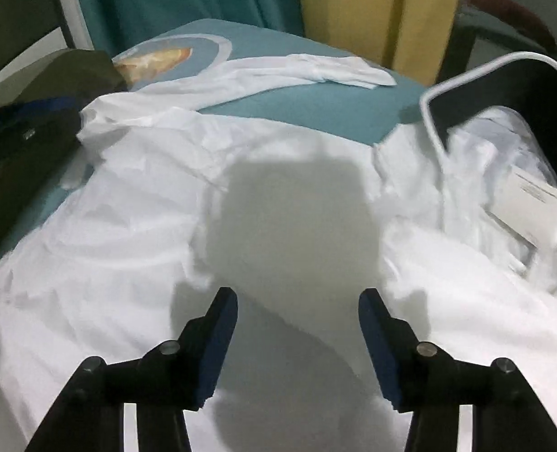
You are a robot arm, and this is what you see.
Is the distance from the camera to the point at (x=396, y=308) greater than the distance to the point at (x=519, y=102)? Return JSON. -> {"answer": false}
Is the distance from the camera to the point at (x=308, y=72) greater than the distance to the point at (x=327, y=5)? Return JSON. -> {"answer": false}
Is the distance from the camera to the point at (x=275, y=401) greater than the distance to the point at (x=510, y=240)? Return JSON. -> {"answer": false}
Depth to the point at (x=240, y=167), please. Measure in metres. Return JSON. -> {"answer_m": 0.188}
